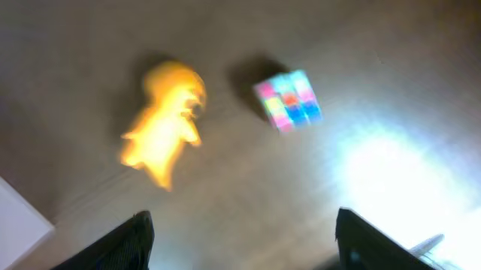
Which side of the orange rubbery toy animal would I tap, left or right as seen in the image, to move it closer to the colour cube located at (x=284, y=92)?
Left
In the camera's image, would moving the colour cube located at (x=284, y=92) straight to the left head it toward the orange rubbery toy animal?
Yes
